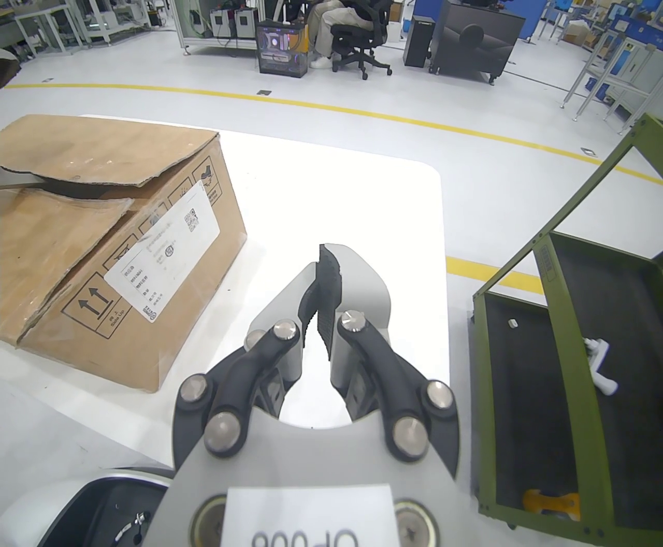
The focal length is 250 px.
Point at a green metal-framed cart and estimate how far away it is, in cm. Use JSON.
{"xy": [562, 337], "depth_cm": 49.5}
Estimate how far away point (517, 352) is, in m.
0.799
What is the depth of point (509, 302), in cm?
89.1
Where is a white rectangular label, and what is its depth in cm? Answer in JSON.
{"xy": [163, 248], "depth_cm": 23.3}
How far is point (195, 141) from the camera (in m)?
0.246
